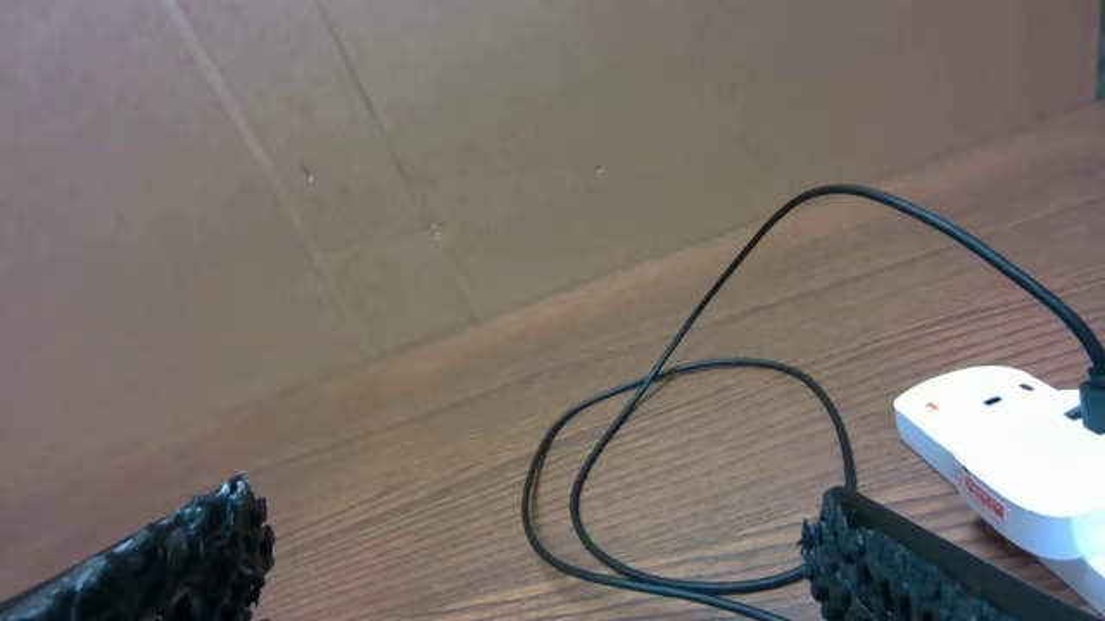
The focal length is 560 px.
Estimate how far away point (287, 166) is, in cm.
60.2
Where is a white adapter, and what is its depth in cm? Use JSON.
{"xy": [985, 449], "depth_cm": 22.4}
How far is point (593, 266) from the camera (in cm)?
63.7
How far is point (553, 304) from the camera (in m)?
0.626
